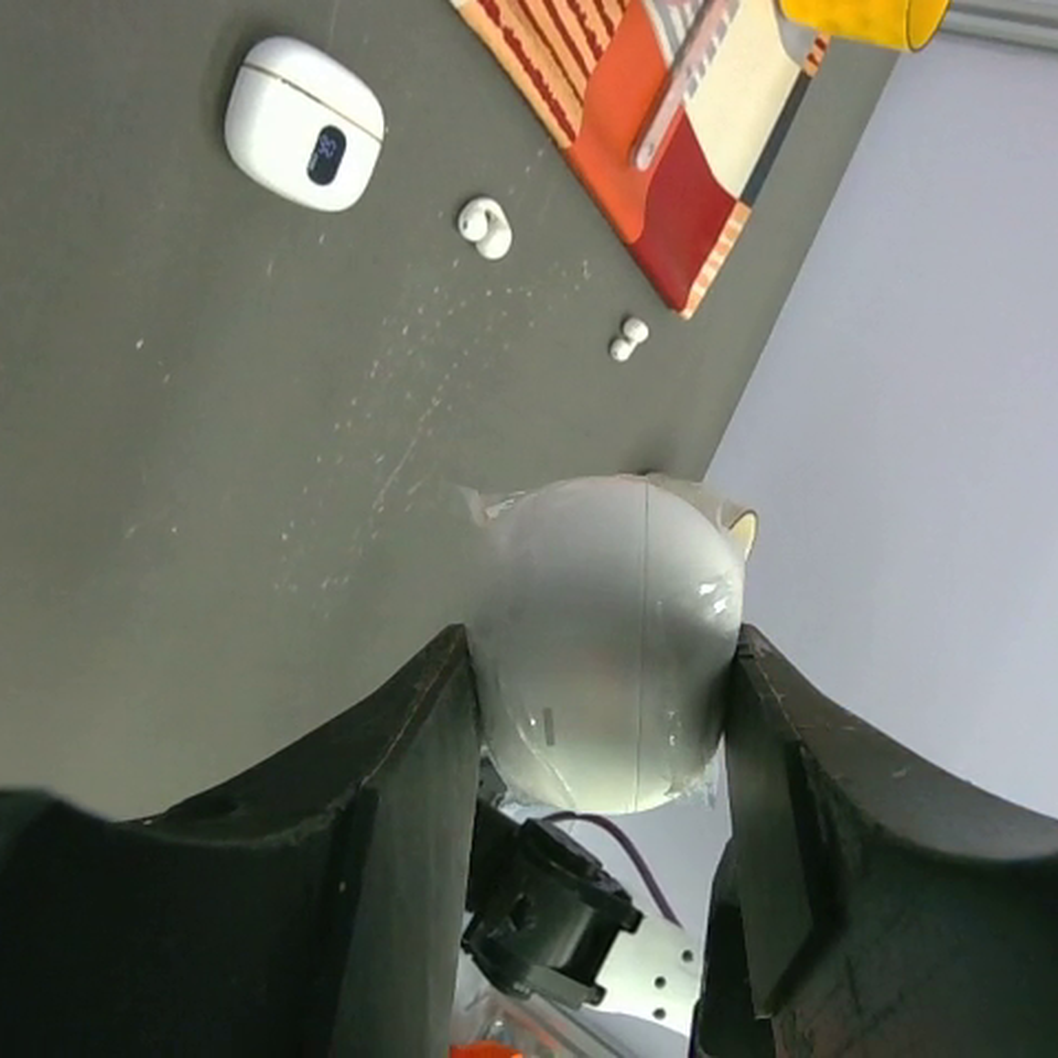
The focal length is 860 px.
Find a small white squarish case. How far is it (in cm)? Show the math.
Pixel: (303, 120)
Edges: (233, 89), (375, 160)
Size in pixels = sqrt((375 - 233)^2 + (160 - 89)^2) = 159 px
Actual size: about 4.9 cm
Distance from the camera = focal length * actual size / size in pixels = 860 * 4.9 / 159 = 26.5 cm
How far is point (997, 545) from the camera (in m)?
0.73
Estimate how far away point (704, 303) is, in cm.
62.2
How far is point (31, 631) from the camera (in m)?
0.28
